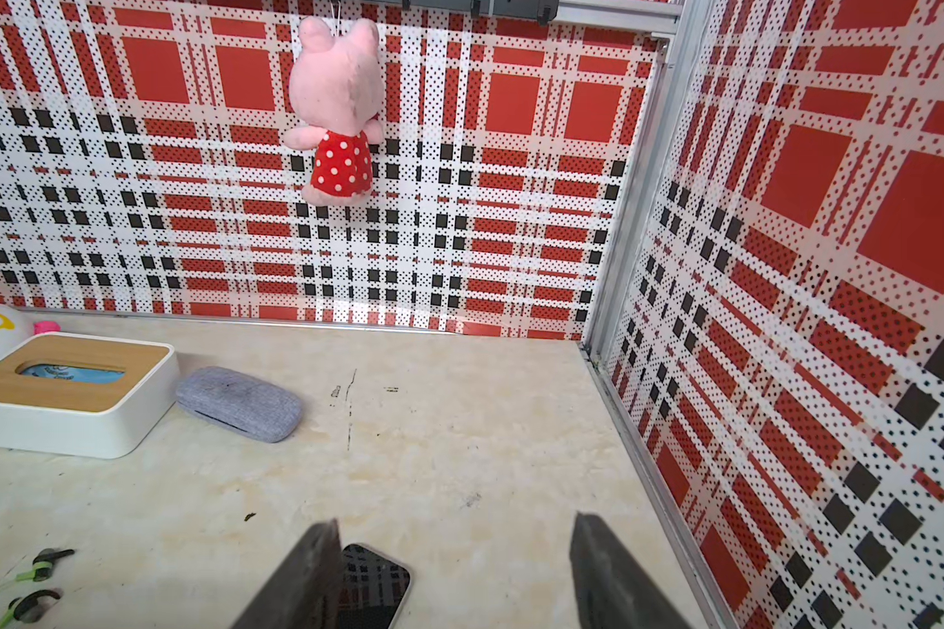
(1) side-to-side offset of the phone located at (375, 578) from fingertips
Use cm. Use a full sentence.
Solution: To line the gripper up with the phone located at (375, 578), it needs to move 6.9cm to the left.
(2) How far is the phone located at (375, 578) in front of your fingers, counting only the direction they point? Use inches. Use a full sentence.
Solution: Measured along the approach axis, the fingertips are short of the phone located at (375, 578) by 7.1in.
